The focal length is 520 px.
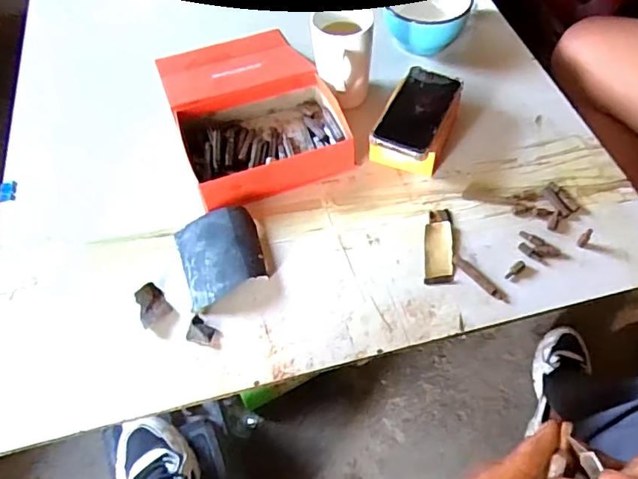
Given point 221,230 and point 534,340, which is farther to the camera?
point 534,340

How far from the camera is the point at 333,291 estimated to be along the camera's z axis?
0.592 m

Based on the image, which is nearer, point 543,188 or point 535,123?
point 543,188

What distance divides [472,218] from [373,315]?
18.0cm

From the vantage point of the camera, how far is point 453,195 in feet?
2.157

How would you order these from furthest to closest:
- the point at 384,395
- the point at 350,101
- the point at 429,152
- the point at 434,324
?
the point at 384,395, the point at 350,101, the point at 429,152, the point at 434,324

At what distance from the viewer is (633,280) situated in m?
0.580

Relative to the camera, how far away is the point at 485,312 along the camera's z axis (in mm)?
567

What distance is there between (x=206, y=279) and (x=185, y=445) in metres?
0.280

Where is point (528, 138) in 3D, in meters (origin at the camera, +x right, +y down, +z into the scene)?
(0.294, -0.141, 0.716)

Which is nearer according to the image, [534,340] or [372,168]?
[372,168]

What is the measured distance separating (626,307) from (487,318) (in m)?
0.591

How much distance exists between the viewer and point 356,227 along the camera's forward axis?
63.9 centimetres

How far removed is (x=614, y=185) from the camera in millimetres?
653

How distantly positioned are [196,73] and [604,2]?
931 mm

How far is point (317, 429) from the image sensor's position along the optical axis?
0.941m

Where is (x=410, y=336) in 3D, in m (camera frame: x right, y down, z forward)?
(0.099, 0.106, 0.562)

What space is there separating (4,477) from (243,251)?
70.2 cm

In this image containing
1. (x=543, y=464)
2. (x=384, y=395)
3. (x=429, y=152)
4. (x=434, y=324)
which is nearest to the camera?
(x=543, y=464)

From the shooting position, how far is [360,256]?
0.617 m

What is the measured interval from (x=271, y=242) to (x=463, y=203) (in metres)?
0.245

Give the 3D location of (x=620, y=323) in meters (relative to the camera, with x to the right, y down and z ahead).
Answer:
(0.577, 0.160, 0.971)

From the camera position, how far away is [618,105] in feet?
2.727
